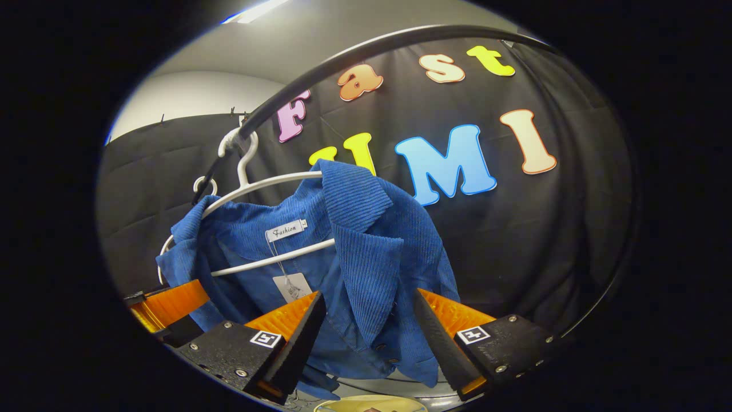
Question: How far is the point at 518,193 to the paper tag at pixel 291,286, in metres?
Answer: 0.768 metres

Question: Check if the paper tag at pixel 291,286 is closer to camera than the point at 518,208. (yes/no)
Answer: yes

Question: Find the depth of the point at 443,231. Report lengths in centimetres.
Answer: 67.2 centimetres

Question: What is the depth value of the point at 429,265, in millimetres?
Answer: 218 millimetres

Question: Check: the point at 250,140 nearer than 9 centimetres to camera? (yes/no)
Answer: no

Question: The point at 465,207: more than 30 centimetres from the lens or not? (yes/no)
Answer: yes

